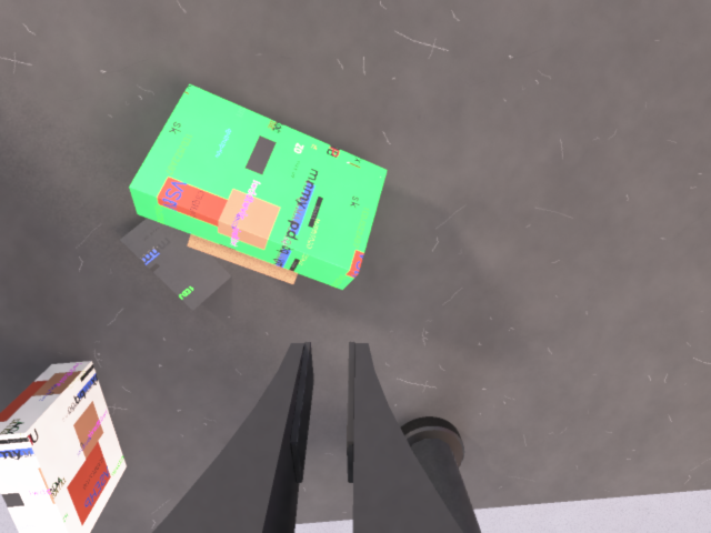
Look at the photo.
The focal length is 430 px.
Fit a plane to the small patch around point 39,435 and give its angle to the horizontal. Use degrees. 90°
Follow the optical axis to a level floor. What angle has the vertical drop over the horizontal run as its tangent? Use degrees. 69°
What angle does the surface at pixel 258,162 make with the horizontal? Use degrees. 43°
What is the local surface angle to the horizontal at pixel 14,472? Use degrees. 0°
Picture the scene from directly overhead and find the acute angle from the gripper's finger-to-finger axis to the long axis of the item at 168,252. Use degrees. 53°
